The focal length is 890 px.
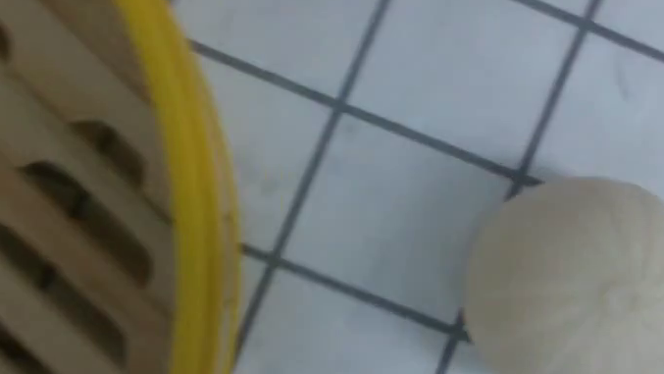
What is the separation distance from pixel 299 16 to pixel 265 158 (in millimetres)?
37

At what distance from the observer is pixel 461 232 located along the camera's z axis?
0.730 ft

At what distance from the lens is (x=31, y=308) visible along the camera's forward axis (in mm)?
188

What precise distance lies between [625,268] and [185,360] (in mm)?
93

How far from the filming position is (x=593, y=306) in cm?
18.4

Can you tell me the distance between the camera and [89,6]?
196mm

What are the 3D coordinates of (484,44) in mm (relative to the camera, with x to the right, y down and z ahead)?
(38, -36, 229)

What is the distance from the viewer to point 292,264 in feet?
0.719

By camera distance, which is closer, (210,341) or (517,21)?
(210,341)

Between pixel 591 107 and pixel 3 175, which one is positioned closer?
pixel 3 175

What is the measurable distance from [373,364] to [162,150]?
7.3 cm

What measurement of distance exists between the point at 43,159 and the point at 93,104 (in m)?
0.016

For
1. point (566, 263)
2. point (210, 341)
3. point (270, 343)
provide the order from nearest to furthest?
1. point (210, 341)
2. point (566, 263)
3. point (270, 343)

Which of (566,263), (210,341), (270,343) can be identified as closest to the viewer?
(210,341)

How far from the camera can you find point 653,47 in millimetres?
231

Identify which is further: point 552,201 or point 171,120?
point 552,201

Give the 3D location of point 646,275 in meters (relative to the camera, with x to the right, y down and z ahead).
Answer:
(0.066, 0.018, 0.185)

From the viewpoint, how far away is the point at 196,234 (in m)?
0.158

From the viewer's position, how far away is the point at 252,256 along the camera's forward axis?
0.719 ft

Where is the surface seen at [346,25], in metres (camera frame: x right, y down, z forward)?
(0.004, -0.040, 0.228)

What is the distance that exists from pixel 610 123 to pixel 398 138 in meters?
0.054

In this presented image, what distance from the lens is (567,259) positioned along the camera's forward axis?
0.187 metres
